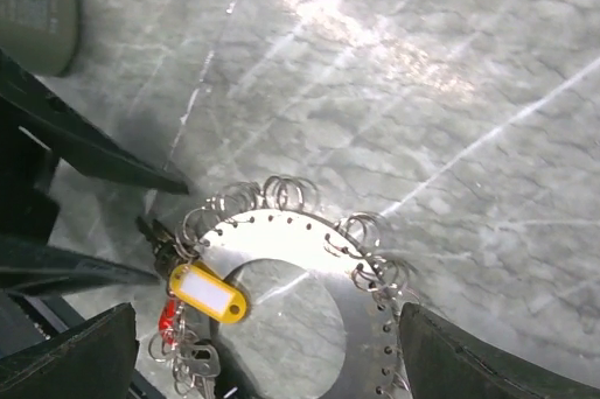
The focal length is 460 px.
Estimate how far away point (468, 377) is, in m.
0.095
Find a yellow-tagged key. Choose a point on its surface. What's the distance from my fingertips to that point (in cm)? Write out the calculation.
Where the fingertips would meet: at (266, 314), depth: about 14.9 cm
Yellow-tagged key: at (195, 286), depth: about 27.1 cm
Ahead = object depth - fingertip depth = 27.1 - 14.9 = 12.2 cm
Right of the fingertips: about -4.6 cm
Down from the fingertips: about -0.2 cm
Distance = sqrt(ahead^2 + right^2 + down^2) = sqrt(12.2^2 + (-4.6)^2 + (-0.2)^2) = 13.0 cm
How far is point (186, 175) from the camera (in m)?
0.279
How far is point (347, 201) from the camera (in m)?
0.235
